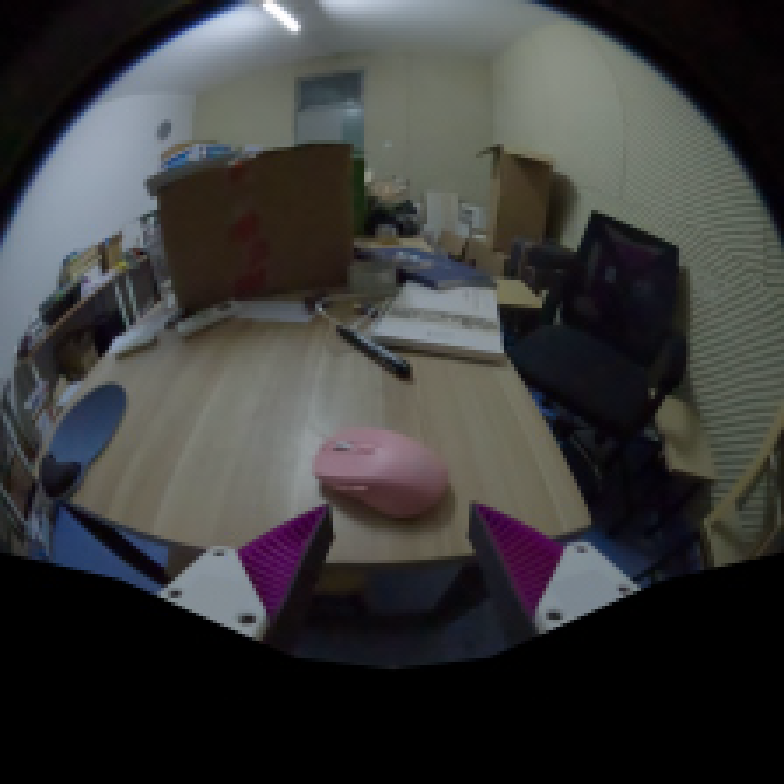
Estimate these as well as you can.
Does the width of the pink mouse seen at x=383, y=470 exceed 9.6 cm? Reply YES or NO.
=> NO
Measure the straight-line distance from the black office chair seen at x=617, y=323 to the pink mouse seen at x=383, y=470. (in cm) Just the number.
=> 118.2
Can you tell me whether the wooden table seen at x=211, y=421 or the black office chair seen at x=617, y=323 is closer to the camera?
=> wooden table
Estimate the actual length of the pink mouse seen at x=383, y=470. (in cm) Just the number.
=> 10.6
which one is more distant the pink mouse seen at x=383, y=470 or the large cardboard box seen at x=257, y=222
=> large cardboard box
